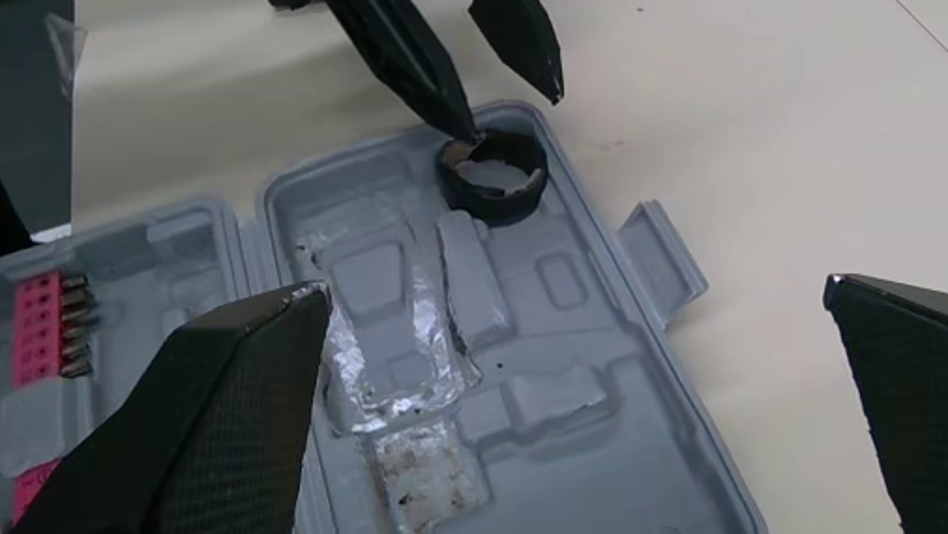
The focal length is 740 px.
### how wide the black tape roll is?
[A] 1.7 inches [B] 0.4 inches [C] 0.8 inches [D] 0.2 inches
A

